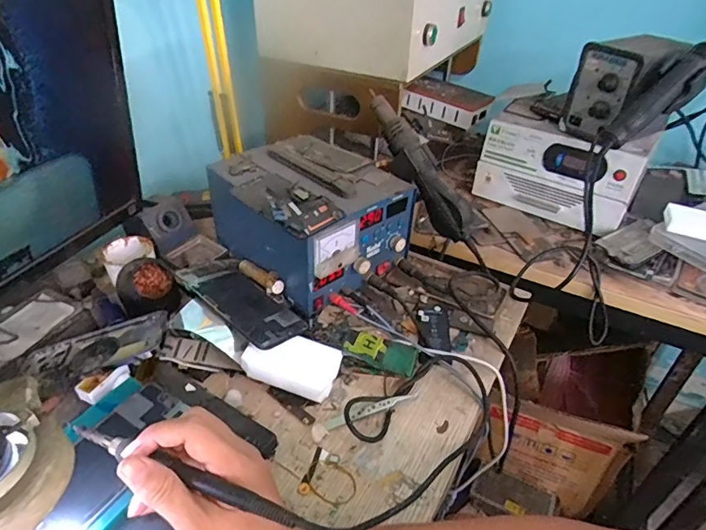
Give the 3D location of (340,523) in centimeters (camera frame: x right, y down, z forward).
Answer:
(-1.1, 22.2, 40.0)

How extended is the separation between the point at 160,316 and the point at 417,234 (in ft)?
1.436

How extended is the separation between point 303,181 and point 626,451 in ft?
2.818

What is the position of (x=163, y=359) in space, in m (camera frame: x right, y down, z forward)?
(-0.208, 0.104, 0.508)

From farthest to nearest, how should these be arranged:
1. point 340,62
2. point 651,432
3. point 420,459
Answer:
point 651,432
point 340,62
point 420,459

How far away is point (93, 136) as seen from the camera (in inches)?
21.27

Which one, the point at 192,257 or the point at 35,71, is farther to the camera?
the point at 192,257

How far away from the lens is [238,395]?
0.496 metres

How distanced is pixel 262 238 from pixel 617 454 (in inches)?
34.23

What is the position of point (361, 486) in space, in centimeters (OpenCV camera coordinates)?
(0.7, 20.3, 42.6)

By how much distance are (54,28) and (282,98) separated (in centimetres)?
40.9

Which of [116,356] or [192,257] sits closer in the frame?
[116,356]

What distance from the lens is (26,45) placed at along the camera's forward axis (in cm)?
43.1

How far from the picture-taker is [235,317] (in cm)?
53.4

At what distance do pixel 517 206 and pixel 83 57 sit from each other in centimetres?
67.7

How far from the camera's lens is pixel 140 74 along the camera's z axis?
2.452ft

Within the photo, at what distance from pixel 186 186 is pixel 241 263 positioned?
0.342m

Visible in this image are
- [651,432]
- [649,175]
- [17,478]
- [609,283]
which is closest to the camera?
[17,478]

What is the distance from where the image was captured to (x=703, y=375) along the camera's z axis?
118.8 cm

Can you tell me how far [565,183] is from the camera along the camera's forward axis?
748 mm

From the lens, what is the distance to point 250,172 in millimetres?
610

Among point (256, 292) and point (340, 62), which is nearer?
point (256, 292)

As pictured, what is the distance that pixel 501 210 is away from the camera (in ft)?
2.698
